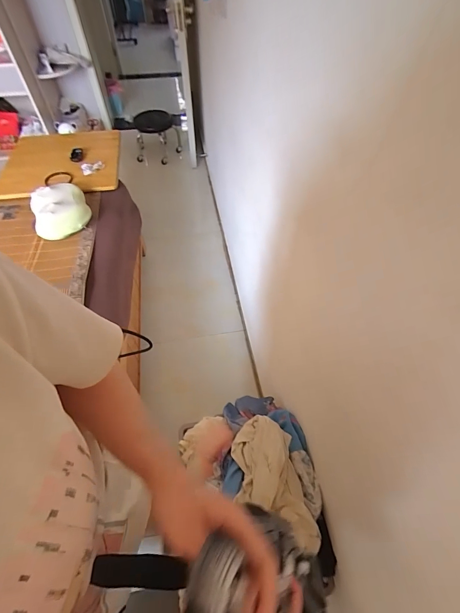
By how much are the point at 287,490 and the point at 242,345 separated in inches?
33.71

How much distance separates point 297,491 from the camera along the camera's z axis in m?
0.779

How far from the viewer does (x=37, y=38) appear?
1.950 meters

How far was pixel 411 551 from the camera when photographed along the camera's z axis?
29.04 inches

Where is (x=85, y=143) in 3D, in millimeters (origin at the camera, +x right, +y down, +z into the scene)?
(-866, -976, 1803)

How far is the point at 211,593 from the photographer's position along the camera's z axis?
21.1 cm

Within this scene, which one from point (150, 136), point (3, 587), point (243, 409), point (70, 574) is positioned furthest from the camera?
point (150, 136)

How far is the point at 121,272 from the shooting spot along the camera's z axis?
1.517m

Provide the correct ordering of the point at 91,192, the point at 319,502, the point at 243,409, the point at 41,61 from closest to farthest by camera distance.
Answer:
the point at 319,502 < the point at 243,409 < the point at 91,192 < the point at 41,61

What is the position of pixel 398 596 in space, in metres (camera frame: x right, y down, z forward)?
(0.379, 0.654, 0.680)

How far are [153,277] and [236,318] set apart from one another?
0.762 metres

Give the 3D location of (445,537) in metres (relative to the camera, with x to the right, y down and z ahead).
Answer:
(0.513, 0.550, 0.717)

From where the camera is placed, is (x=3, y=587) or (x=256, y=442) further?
(x=256, y=442)

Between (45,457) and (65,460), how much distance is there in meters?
0.022

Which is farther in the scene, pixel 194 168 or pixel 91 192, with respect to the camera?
pixel 194 168

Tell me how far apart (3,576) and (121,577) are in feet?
0.706

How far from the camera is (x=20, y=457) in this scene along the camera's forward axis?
19.0 centimetres

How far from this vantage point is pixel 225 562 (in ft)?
0.719

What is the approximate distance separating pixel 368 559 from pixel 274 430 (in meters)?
0.374

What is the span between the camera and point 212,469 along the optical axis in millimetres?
839

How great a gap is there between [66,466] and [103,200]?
59.17 inches

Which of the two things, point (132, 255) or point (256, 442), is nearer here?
point (256, 442)

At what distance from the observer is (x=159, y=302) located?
71.22 inches
